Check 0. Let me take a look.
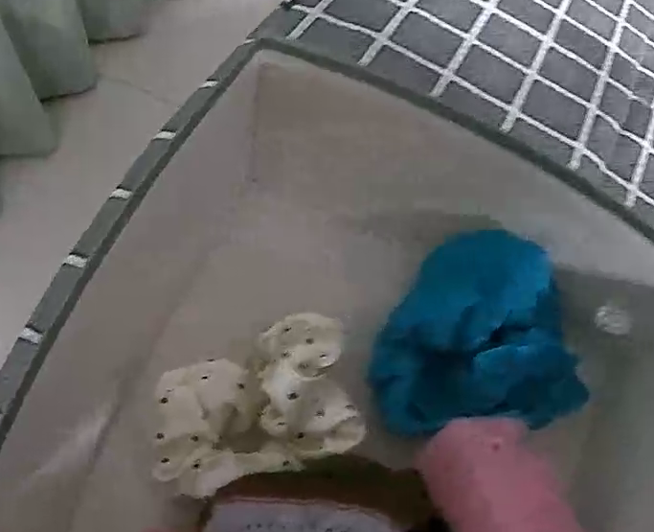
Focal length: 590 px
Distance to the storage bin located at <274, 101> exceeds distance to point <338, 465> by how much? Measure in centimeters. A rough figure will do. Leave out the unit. 6
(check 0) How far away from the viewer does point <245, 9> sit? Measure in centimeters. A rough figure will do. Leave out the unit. 106
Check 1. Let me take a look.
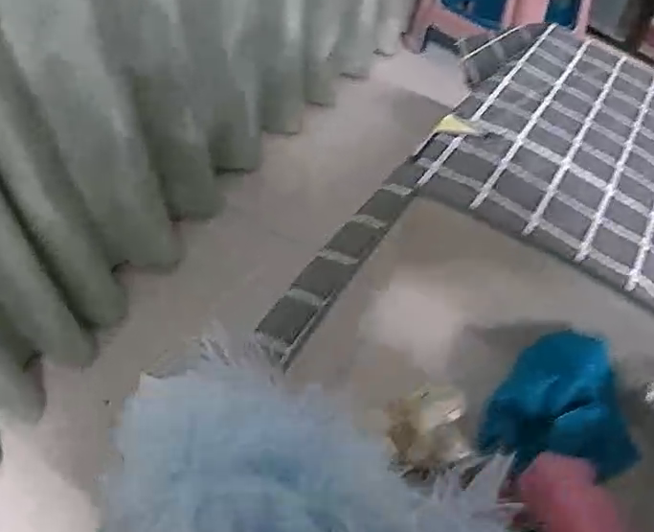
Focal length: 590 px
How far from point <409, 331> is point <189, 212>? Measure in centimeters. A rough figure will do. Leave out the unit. 82
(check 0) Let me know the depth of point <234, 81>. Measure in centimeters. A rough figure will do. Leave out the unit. 19
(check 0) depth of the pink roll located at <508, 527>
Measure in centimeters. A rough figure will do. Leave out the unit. 16
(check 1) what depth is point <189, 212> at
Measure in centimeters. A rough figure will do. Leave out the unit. 110
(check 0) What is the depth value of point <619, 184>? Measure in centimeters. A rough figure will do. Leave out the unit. 31
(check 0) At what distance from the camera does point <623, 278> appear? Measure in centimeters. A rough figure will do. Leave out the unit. 21
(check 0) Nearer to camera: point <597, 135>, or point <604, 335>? point <604, 335>
